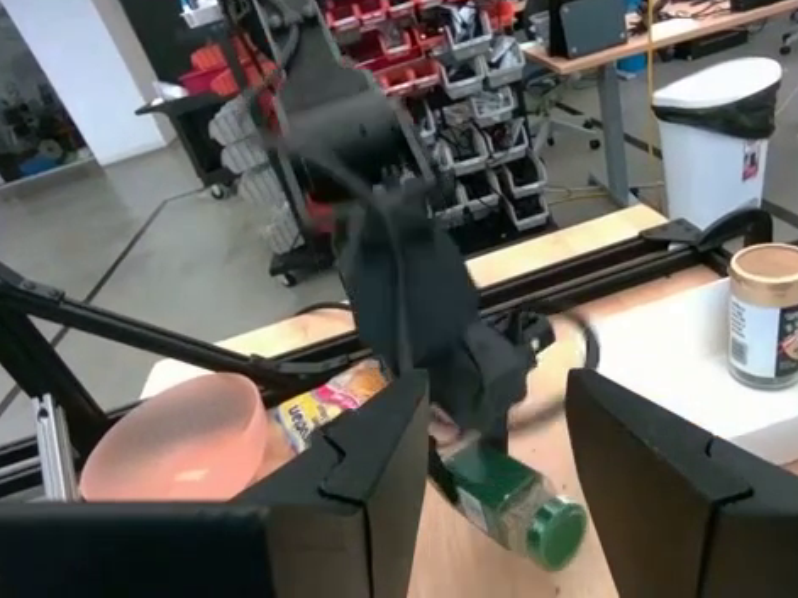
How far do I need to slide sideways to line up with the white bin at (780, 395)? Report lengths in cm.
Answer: It's 27.1 centimetres right.
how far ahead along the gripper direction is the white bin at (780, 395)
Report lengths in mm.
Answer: It's 302 millimetres.
